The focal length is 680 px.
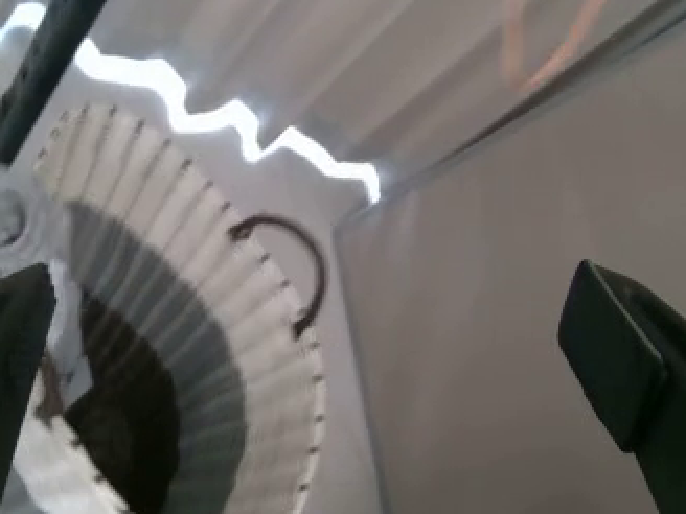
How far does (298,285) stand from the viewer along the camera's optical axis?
151.0 centimetres

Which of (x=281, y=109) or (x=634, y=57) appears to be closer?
(x=634, y=57)

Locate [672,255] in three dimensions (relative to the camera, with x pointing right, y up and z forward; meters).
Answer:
(0.521, -0.001, 1.141)

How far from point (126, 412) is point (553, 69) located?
110.6cm

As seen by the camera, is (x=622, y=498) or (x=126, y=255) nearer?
(x=126, y=255)

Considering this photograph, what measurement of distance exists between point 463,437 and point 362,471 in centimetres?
22.4

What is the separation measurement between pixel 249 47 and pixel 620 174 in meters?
0.743

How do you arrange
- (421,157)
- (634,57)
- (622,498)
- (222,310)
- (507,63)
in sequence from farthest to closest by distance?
(421,157), (507,63), (634,57), (622,498), (222,310)

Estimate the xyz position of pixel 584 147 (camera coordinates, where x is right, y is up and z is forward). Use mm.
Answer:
(437, 199, 1308)

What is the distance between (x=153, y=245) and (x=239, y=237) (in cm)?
15.1

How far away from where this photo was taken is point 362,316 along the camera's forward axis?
1526 millimetres

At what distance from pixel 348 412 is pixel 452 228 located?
0.443m

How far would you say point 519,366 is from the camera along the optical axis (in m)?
1.252

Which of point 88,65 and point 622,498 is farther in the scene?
point 88,65

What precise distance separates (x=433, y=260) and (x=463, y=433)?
36.9 centimetres

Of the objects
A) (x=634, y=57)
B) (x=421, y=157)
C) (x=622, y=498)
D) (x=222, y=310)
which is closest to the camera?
(x=222, y=310)

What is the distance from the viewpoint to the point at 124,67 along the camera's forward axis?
54.51 inches

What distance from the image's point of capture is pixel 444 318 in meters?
1.390

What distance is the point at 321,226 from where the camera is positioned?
164.2 cm

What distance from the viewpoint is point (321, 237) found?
1634 millimetres

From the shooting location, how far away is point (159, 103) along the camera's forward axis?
4.754 ft

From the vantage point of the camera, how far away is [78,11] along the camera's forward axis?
0.496 m

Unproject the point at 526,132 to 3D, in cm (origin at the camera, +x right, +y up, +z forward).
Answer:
(36.0, 24.7, 141.5)
